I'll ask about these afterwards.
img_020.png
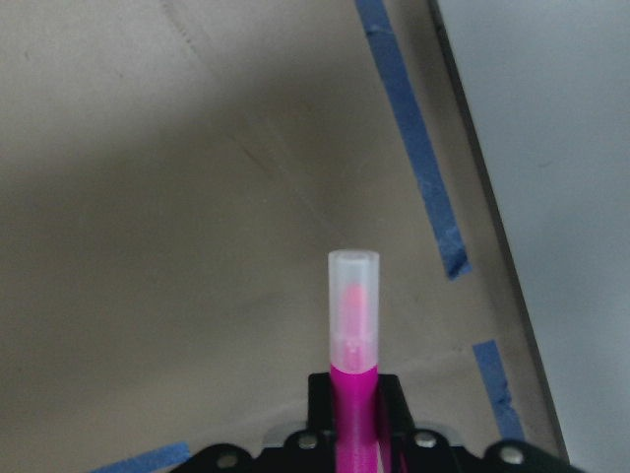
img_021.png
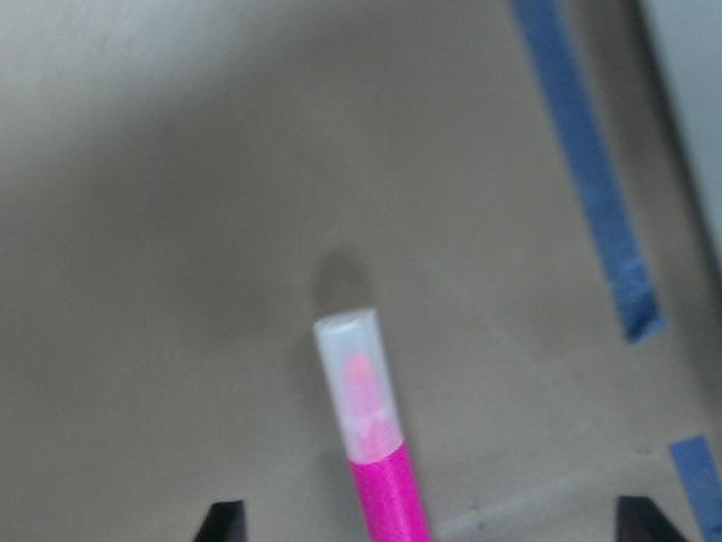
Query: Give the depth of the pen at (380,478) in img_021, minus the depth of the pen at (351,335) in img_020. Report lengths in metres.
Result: 0.03
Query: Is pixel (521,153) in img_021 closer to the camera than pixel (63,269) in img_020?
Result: Yes.
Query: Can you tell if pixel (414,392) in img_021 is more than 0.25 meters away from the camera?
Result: No.
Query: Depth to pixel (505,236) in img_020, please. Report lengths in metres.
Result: 0.18
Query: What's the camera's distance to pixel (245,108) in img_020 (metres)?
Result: 0.18
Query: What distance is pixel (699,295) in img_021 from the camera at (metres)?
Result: 0.17
